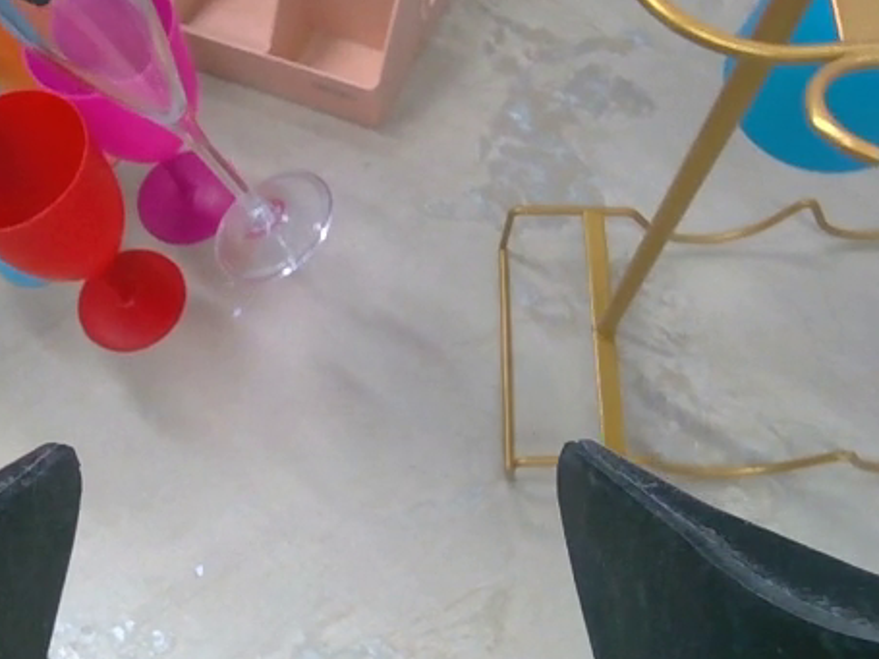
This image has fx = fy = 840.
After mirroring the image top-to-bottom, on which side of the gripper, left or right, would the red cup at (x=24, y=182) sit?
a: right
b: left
b: left
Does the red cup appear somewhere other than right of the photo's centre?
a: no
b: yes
b: yes
